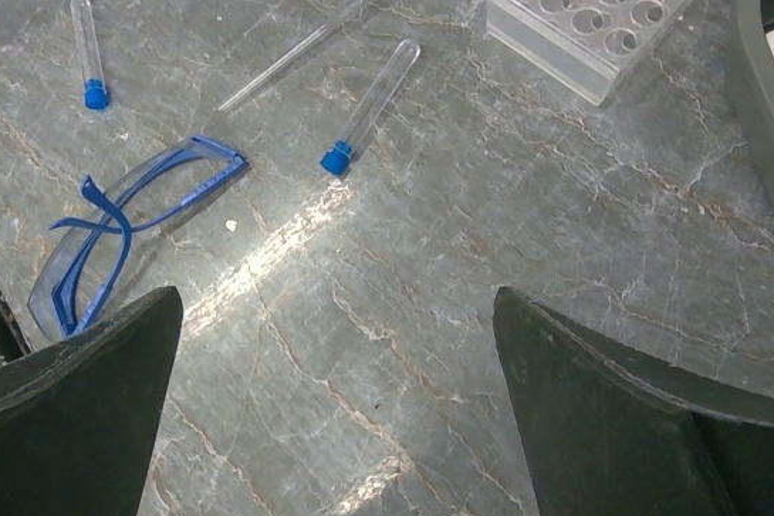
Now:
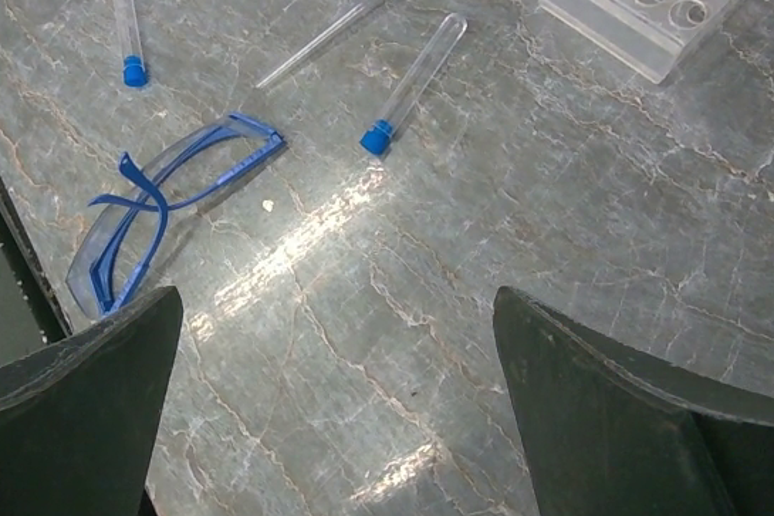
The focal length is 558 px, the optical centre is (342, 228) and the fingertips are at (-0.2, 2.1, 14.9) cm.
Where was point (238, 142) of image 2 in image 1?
[201, 163]
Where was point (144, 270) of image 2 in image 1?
[107, 292]
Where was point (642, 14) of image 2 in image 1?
[581, 42]
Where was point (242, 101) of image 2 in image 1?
[204, 124]
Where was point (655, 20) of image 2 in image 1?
[592, 48]
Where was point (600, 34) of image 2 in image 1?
[543, 60]
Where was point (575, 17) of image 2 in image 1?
[521, 44]
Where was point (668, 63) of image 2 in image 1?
[605, 87]
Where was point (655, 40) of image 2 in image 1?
[593, 66]
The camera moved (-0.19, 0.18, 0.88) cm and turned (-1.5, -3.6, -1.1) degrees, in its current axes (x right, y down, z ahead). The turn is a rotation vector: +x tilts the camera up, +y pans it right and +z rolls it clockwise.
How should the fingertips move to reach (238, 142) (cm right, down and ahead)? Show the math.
Match in image 1: (201, 163)
Lens distortion: small
Corrected for the turn = (201, 163) rotated by (1.5, 3.6, 1.1) degrees = (239, 147)
Parallax in y = 147 - 142 = 5 px, too small to triangulate
Depth by eye ≈ 33.2 cm
Right of the camera = (x - centre x) · depth / focal length = (238 - 342) · 33.2 / 558 = -6.2 cm
Down from the camera = (y - centre y) · depth / focal length = (142 - 228) · 33.2 / 558 = -5.1 cm
Offset = (right, down, depth) - fingertips = (-6.2, -5.1, 33.2) - (-0.2, 2.1, 14.9) = (-6.0, -7.2, 18.3) cm
If I closed now, would that point be between the fingertips? no
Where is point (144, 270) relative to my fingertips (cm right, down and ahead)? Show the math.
Match in image 1: (107, 292)
Lens distortion: small
Corrected for the turn = (107, 292) rotated by (1.5, 3.6, 1.1) degrees = (147, 272)
Parallax in x = 147 - 144 = 3 px, too small to triangulate
Depth by eye ≈ 32.6 cm
Right of the camera = (x - centre x) · depth / focal length = (144 - 342) · 32.6 / 558 = -11.6 cm
Down from the camera = (y - centre y) · depth / focal length = (270 - 228) · 32.6 / 558 = 2.5 cm
Offset = (right, down, depth) - fingertips = (-11.6, 2.5, 32.6) - (-0.2, 2.1, 14.9) = (-11.4, 0.4, 17.7) cm
If I closed now, would that point be between the fingertips? no
